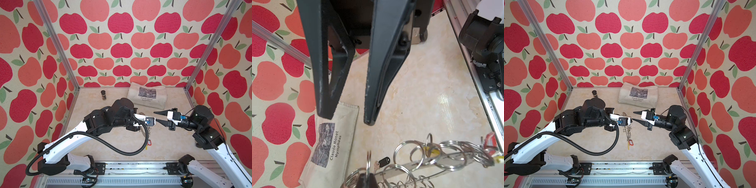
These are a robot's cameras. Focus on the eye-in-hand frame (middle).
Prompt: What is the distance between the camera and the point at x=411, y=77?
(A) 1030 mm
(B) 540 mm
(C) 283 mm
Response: B

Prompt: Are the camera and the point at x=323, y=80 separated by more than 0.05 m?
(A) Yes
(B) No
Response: A

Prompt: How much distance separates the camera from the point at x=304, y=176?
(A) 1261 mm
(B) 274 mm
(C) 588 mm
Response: C

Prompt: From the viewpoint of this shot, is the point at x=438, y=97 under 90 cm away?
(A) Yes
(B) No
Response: A

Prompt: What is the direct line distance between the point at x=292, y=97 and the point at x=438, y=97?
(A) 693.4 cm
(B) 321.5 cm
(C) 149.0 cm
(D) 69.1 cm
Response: D

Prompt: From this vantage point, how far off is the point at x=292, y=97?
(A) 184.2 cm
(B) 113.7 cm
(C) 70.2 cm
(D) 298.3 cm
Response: C

